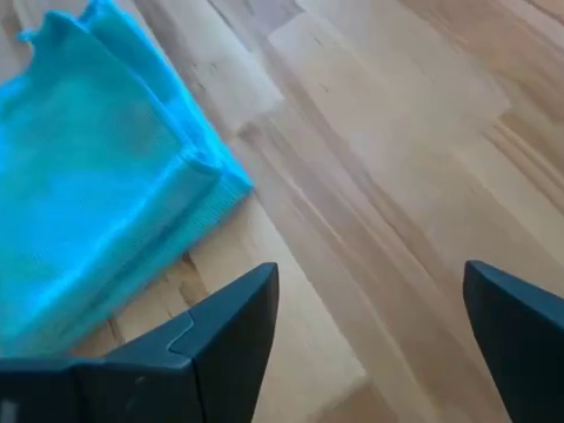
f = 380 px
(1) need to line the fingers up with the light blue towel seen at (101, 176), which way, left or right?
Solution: left
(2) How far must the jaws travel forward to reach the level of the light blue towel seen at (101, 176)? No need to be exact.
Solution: 11 centimeters
